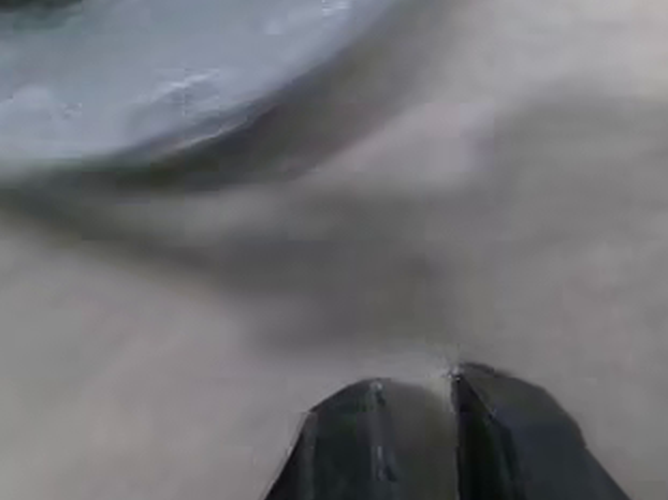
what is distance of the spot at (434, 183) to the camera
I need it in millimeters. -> 114 millimeters
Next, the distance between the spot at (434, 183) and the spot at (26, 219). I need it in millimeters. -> 54 millimeters
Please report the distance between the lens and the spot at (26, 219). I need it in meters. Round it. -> 0.11 meters
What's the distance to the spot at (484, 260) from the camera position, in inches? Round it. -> 4 inches
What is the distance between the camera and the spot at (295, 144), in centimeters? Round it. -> 11 centimeters
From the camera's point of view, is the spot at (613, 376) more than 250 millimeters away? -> No
